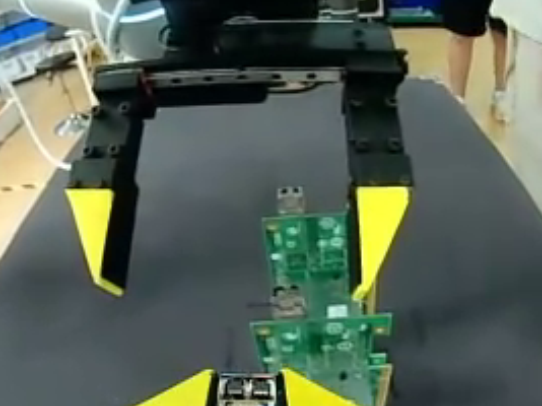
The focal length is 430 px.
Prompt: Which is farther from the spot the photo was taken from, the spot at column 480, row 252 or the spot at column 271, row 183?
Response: spot at column 271, row 183

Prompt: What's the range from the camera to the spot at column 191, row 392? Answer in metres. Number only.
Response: 0.098

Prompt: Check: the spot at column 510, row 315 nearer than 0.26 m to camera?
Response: no

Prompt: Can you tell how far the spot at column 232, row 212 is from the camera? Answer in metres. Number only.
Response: 0.503

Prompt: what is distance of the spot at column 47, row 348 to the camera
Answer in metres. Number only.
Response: 0.371

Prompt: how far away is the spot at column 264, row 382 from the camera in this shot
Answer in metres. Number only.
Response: 0.109

